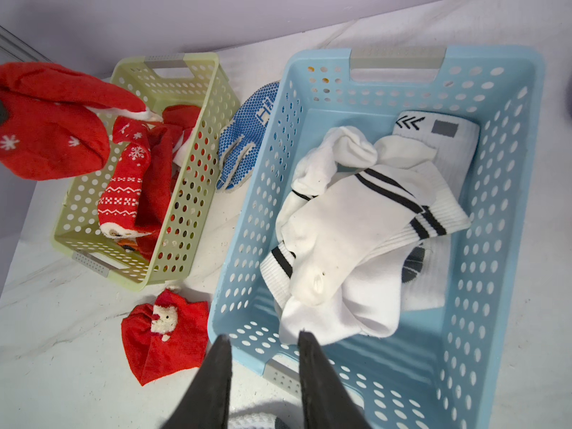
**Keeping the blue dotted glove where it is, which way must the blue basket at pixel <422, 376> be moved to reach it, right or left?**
left

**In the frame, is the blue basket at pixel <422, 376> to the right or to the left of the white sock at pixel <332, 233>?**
right

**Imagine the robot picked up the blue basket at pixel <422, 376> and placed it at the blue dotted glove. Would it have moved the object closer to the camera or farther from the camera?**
farther

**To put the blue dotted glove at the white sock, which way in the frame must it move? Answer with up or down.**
down

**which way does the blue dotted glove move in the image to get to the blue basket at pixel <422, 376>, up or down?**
down

